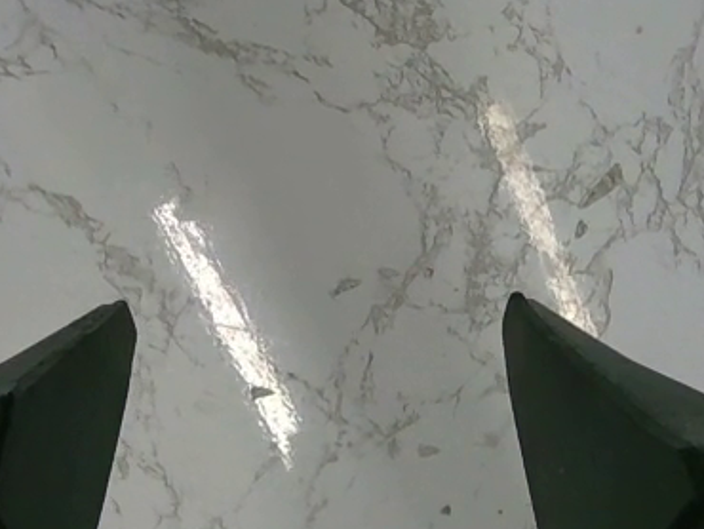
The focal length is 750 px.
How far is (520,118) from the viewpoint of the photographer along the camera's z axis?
1.092 ft

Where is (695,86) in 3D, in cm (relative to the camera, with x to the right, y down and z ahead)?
(15.6, -8.1, 34.0)

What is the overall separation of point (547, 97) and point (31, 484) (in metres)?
0.287

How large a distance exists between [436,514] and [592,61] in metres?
0.226

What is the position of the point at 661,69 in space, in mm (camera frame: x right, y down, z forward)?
(139, -88, 336)

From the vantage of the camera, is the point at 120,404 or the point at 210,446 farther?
the point at 210,446

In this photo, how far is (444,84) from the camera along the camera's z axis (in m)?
0.325

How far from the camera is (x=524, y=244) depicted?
347 mm

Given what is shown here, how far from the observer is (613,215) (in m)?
0.349

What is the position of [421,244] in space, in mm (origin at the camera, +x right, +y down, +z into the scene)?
(31, -9, 340)

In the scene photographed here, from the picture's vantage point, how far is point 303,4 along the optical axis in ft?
1.014

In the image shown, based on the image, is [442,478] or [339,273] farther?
[442,478]

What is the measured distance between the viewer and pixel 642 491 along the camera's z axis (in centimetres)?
8.8

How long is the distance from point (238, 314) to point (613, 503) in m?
0.254

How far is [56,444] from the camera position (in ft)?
0.350

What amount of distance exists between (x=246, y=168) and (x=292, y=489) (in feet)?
0.507

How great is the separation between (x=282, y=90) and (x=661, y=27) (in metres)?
0.171

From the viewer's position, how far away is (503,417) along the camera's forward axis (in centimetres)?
36.6

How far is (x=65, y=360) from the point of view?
0.360 ft

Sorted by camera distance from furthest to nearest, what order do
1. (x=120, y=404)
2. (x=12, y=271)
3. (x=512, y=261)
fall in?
(x=512, y=261) → (x=12, y=271) → (x=120, y=404)

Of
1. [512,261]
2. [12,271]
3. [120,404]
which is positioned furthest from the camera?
[512,261]

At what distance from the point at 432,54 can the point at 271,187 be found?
0.091m
